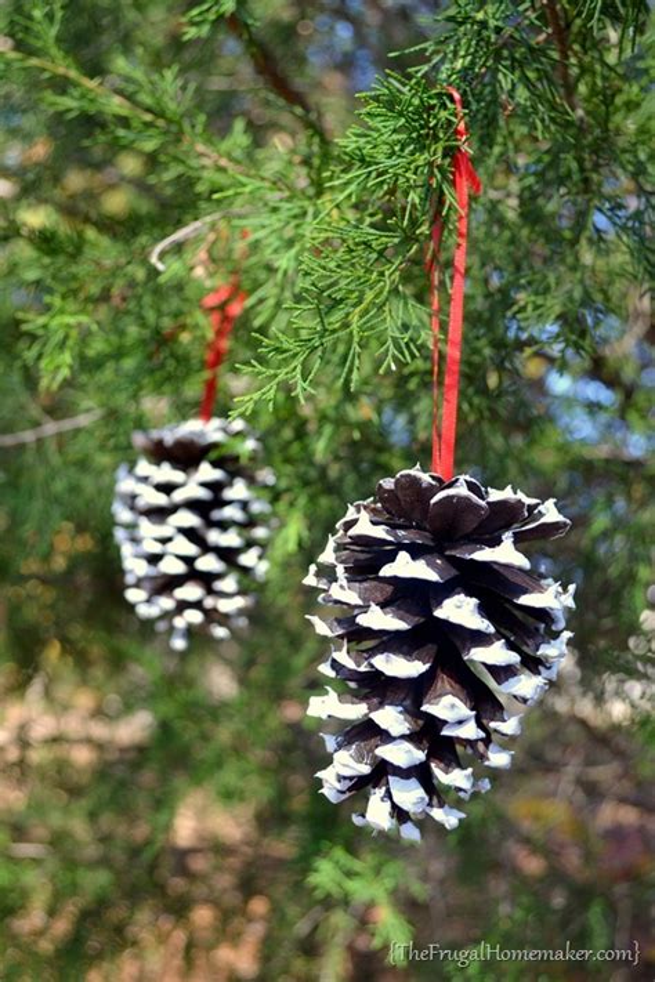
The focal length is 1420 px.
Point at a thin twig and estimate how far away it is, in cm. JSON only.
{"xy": [188, 234], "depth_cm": 51.3}
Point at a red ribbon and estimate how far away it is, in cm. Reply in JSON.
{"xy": [458, 304], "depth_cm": 38.5}
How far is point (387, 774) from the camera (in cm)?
38.3
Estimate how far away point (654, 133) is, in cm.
47.9
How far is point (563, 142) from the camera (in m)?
0.473
